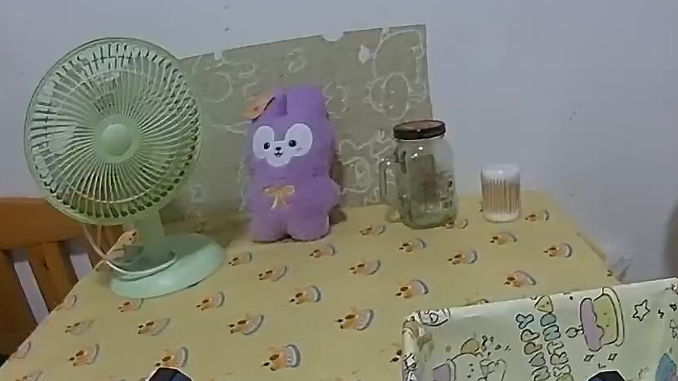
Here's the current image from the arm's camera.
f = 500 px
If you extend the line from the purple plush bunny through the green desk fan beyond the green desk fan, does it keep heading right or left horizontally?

Left.

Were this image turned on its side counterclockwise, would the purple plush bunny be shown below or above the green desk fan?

Above.

